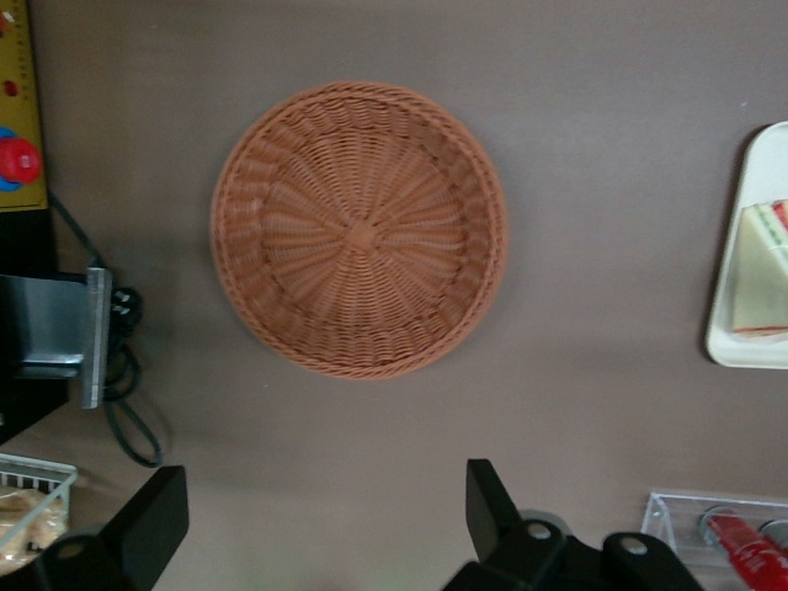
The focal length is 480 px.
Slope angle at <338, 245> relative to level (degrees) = 1
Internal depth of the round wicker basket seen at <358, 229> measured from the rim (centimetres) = 4.6
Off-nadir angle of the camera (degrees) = 14
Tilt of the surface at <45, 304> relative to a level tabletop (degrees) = 23
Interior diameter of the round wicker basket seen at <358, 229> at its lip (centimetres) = 27.4
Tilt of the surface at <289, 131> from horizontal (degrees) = 58
